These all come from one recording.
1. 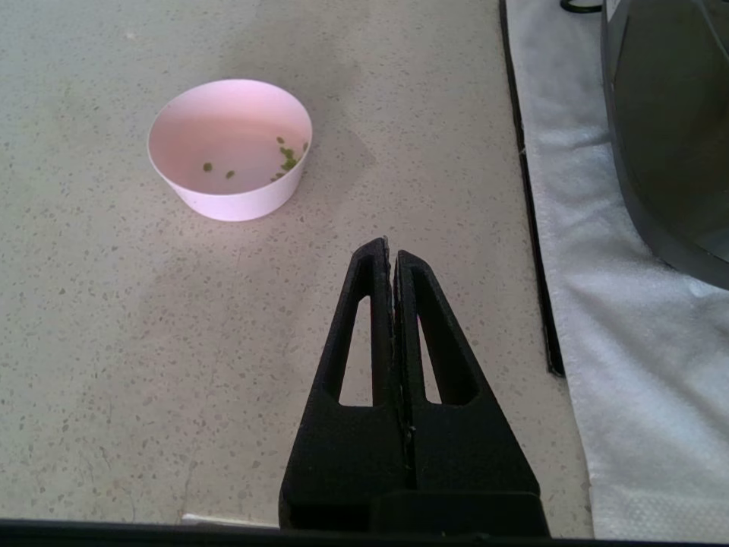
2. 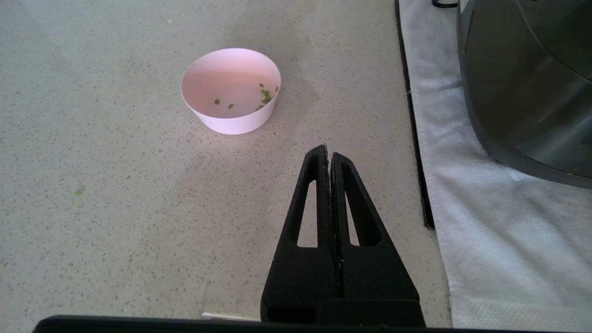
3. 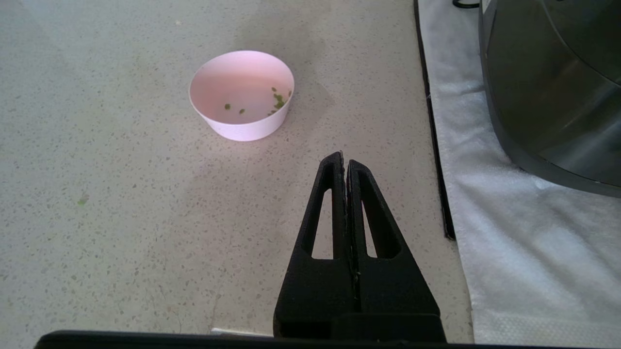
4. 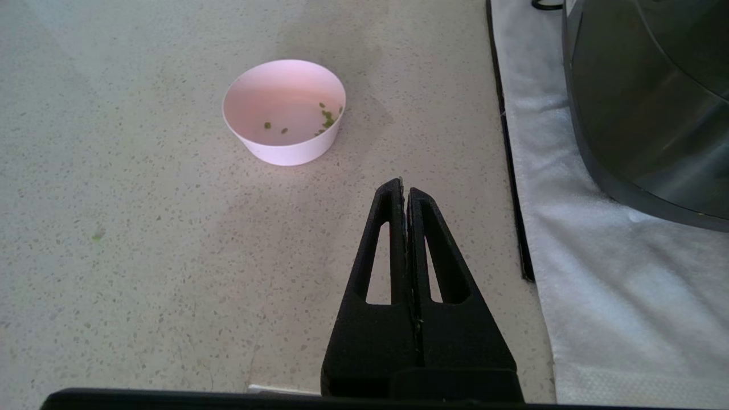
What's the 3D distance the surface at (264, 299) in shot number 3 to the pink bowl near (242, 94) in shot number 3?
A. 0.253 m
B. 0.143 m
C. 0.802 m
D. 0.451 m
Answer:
A. 0.253 m
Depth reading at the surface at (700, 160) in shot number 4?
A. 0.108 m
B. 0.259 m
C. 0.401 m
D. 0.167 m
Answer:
B. 0.259 m
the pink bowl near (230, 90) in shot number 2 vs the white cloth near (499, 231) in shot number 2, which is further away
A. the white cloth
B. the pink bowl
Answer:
B. the pink bowl
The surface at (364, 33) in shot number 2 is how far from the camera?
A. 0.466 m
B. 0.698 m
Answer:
A. 0.466 m
